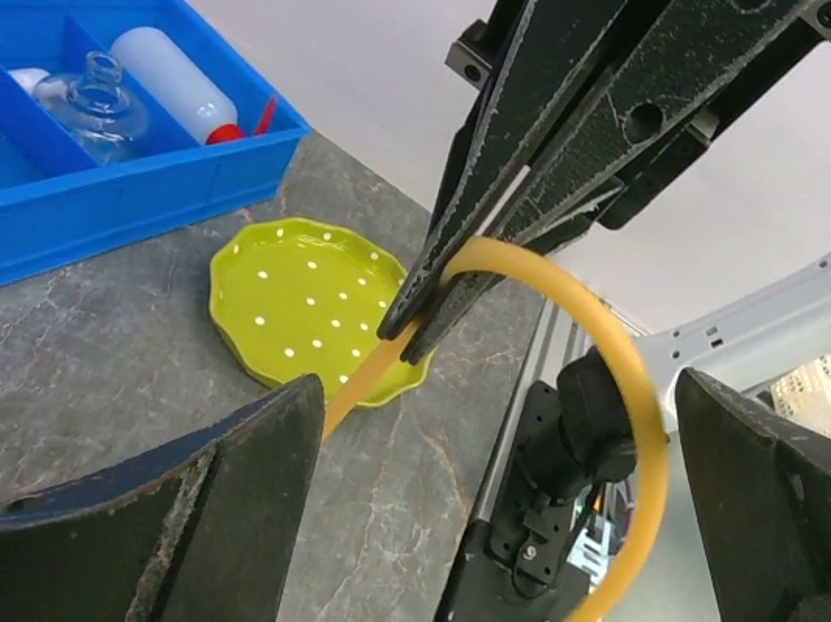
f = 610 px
From the fingertips, the distance to the yellow-green dotted plate seen at (302,288) comes to forty-one centimetres.
Depth-wise, along the approach, the blue bin seen at (70,209) lies in front of the fingers by twenty-two centimetres.
